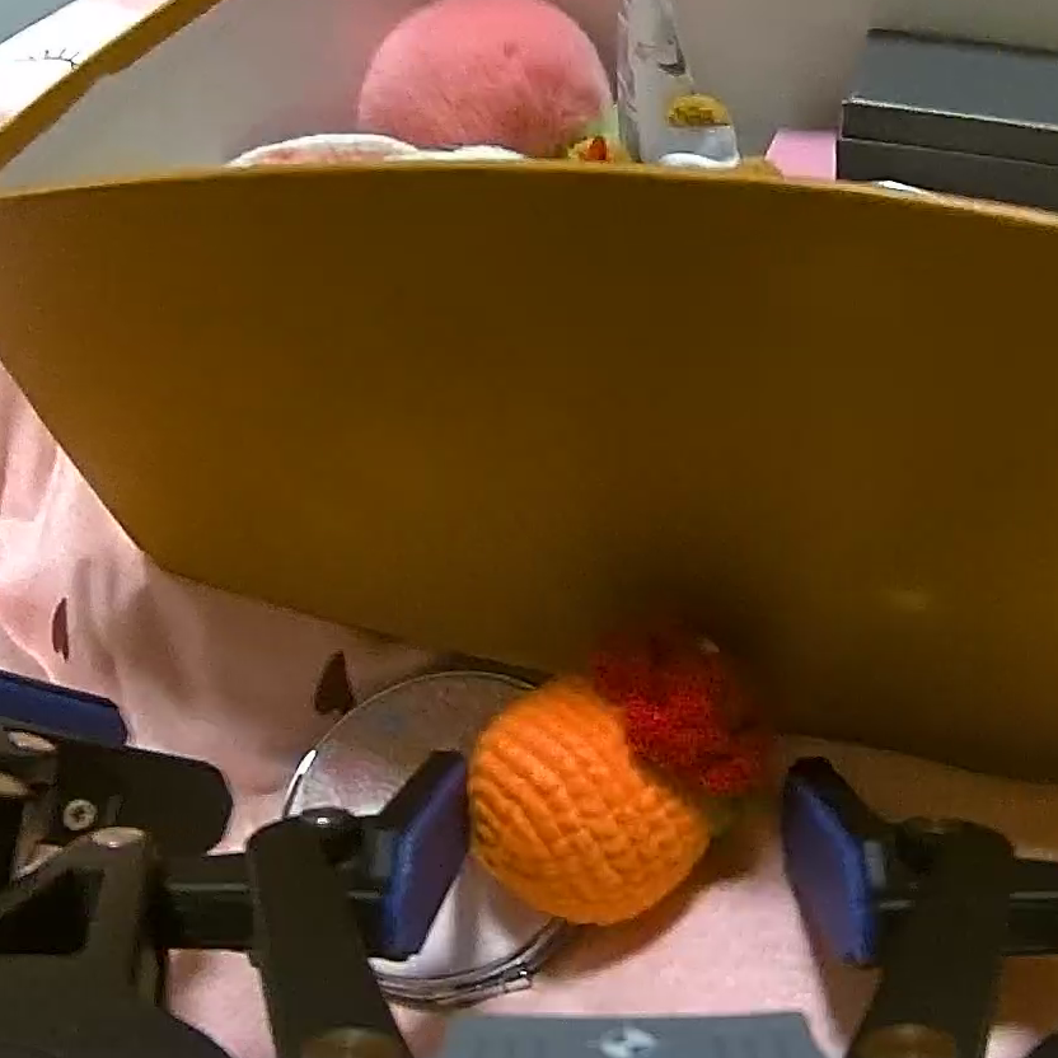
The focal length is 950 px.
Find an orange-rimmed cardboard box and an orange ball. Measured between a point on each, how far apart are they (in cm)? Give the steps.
Orange-rimmed cardboard box: at (1012, 491), depth ≈ 11.0 cm
Orange ball: at (574, 823), depth ≈ 12.9 cm
Difference in the image plane ≈ 7.1 cm
Depth difference = 12.9 - 11.0 = 1.9 cm
Distance = √(difference in the image plane² + depth difference²) = √(7.1² + 1.9²) = 7.3 cm
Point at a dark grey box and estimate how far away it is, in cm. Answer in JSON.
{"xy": [935, 94], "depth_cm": 21.4}
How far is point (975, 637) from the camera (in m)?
0.135
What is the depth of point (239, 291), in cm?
12.8
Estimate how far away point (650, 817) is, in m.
0.130
